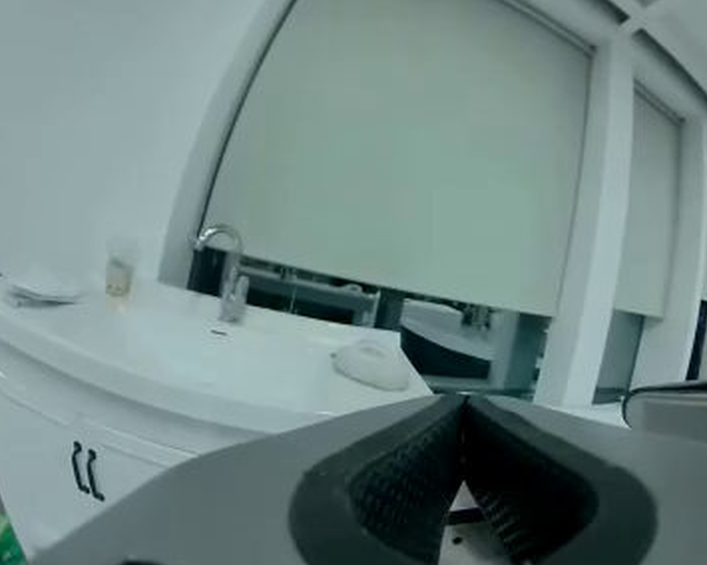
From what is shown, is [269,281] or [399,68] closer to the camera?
[399,68]

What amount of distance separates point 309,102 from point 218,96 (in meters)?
0.329

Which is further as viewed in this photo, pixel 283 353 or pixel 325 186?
pixel 325 186

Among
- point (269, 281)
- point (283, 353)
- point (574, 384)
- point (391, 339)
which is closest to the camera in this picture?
point (283, 353)

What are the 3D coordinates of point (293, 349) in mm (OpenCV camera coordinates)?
(-161, 177, 834)

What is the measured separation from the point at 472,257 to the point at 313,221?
2.099 ft

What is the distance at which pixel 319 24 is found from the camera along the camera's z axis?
3.315 ft

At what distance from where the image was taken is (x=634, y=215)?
1192 mm

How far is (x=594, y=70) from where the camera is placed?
105.4 cm

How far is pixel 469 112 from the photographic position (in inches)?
42.53

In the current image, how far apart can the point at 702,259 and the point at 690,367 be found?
1035mm

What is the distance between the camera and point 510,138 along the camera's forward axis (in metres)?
1.101

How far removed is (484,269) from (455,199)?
321 mm

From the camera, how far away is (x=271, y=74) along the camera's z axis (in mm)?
1031

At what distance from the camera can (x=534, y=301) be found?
1.195m

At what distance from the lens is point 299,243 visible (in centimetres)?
111.0

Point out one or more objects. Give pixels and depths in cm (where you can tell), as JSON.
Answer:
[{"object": "white vanity cabinet", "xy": [58, 440]}, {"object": "faucet", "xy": [234, 299], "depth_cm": 83.5}]

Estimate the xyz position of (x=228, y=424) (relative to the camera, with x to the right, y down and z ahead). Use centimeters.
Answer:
(-20.7, 22.3, 47.8)
